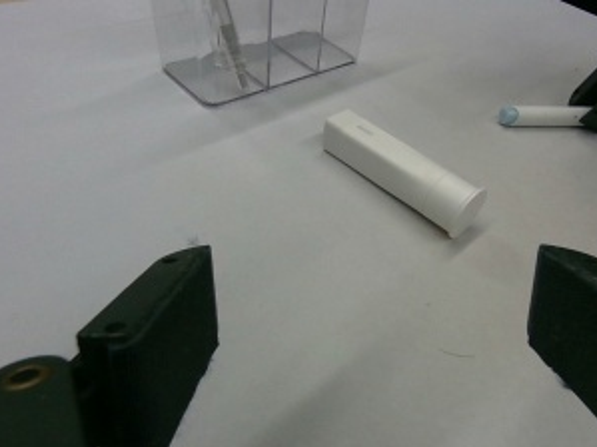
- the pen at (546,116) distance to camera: 28.6 centimeters
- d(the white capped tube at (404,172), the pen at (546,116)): 14.0 centimeters
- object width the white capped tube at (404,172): 2.4 centimeters
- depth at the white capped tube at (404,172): 20.9 centimeters
